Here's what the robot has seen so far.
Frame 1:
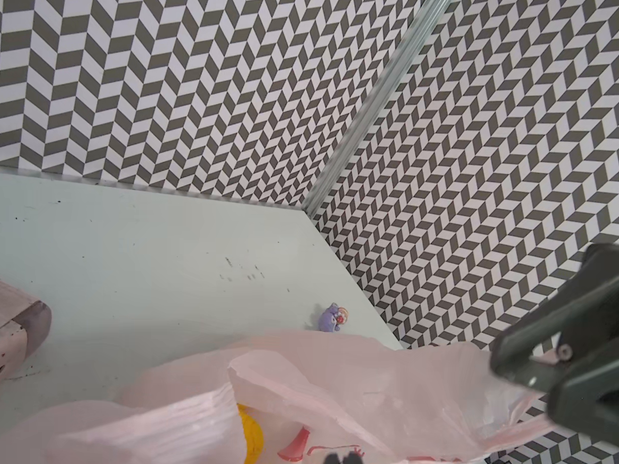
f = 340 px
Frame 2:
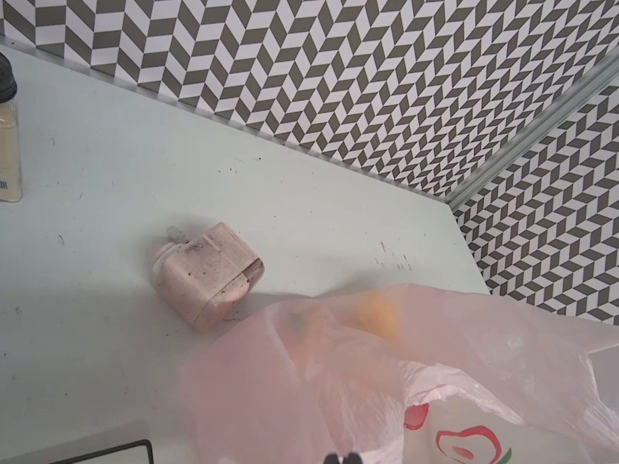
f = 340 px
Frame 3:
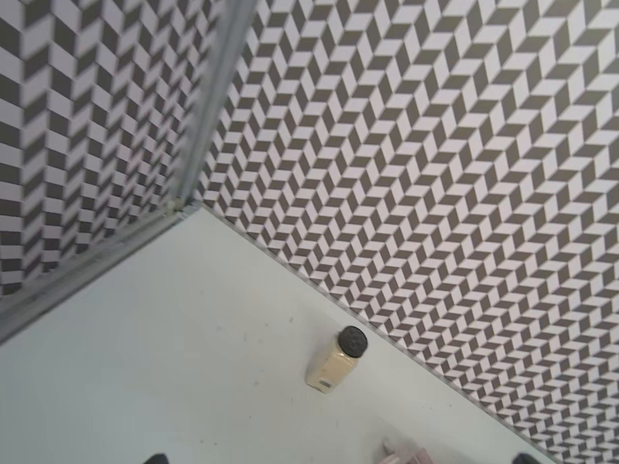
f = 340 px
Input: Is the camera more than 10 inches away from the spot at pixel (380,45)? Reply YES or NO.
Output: YES
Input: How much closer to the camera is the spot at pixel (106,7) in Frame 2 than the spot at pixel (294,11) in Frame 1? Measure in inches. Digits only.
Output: 7.2
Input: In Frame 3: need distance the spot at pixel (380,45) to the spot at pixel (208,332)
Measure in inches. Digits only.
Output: 17.4
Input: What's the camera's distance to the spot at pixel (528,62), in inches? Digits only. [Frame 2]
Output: 23.9
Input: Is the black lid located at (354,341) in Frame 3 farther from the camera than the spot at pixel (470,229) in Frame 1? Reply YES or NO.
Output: NO
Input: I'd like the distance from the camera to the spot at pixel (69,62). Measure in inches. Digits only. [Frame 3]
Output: 13.7
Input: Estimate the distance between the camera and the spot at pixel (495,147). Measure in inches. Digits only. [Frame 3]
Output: 19.1
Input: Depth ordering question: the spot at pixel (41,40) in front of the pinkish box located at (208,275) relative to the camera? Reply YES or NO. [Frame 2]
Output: NO
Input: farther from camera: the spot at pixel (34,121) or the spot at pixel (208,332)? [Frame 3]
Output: spot at pixel (208,332)
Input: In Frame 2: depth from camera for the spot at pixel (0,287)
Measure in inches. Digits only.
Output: 10.7
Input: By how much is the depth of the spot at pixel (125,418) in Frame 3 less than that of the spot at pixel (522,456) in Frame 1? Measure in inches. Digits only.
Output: 9.3
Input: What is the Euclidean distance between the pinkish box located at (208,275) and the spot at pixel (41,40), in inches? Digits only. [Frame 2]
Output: 13.1
